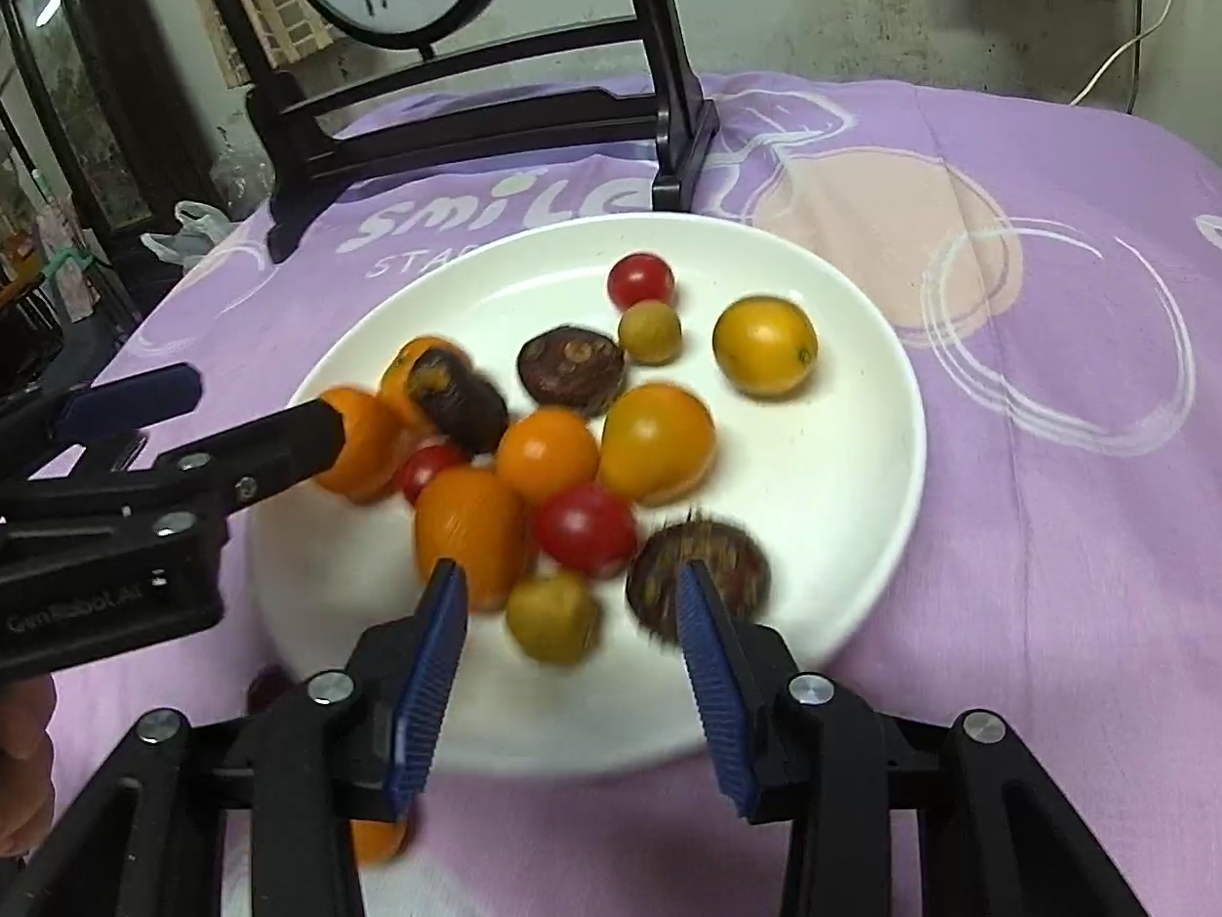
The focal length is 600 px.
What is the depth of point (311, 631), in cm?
18.3
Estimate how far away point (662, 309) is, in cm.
24.2
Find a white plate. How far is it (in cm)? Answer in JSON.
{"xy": [864, 461], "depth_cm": 18.2}
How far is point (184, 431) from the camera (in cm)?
32.5
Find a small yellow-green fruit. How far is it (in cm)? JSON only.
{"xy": [553, 617], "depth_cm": 16.3}
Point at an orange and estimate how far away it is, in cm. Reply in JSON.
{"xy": [366, 456], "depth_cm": 22.1}
